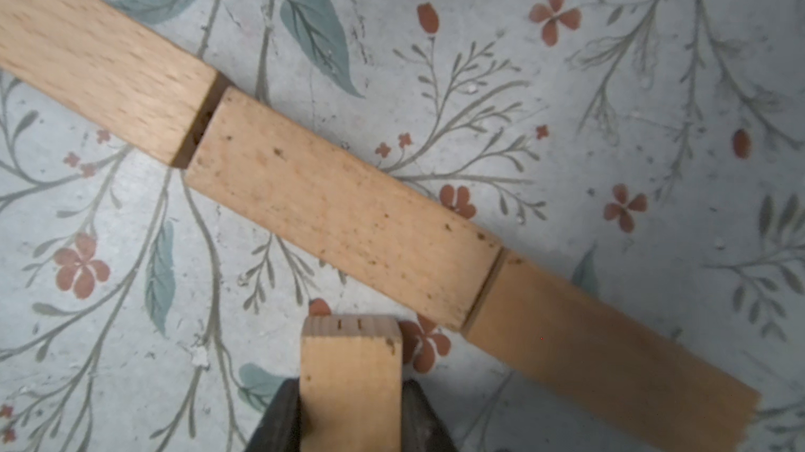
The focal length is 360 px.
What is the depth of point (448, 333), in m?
0.101
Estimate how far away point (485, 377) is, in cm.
10.2
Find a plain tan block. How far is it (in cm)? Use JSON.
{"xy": [555, 332], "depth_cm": 8.9}
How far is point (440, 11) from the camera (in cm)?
10.0
